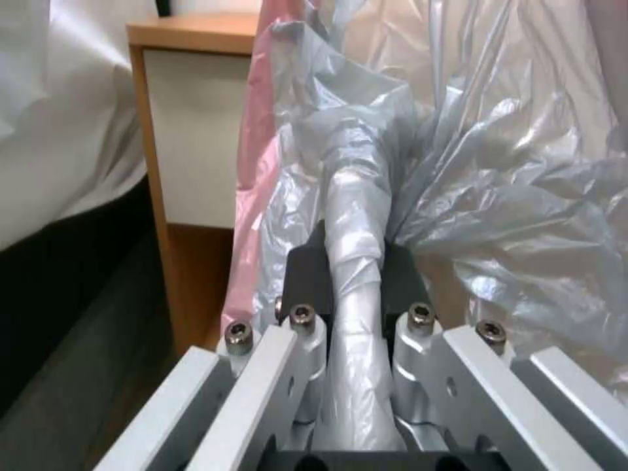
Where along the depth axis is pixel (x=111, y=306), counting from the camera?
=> approximately 50.2 cm
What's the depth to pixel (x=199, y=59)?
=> approximately 31.3 cm
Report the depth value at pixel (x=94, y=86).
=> approximately 34.7 cm
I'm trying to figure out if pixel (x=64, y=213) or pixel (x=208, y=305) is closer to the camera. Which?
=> pixel (x=64, y=213)
